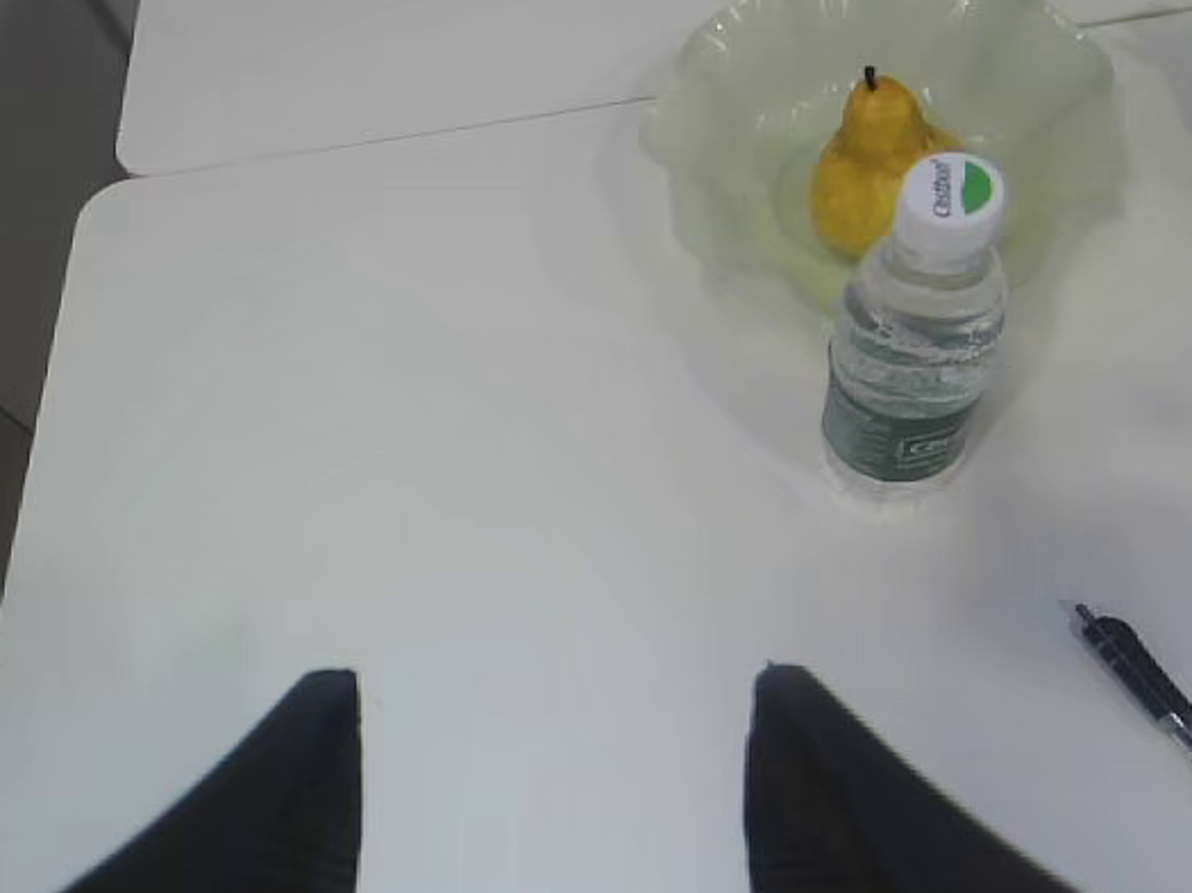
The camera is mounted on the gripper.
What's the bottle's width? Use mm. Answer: 55 mm
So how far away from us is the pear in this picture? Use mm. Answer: 496 mm
